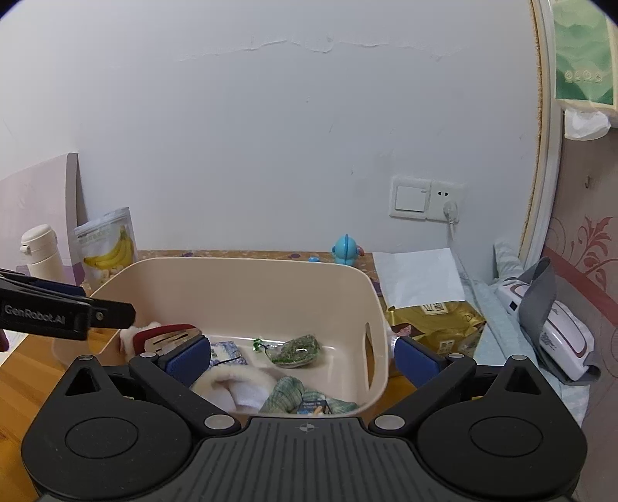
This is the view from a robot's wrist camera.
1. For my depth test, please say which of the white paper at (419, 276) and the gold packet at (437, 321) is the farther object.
The white paper
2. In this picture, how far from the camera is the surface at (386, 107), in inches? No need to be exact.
Approximately 19 in
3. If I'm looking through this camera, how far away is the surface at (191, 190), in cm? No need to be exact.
Approximately 58 cm
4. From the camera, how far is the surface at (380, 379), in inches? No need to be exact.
Approximately 7 in
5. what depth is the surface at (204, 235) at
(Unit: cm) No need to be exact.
Approximately 62 cm
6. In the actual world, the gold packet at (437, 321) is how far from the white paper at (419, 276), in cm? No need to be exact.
Approximately 7 cm
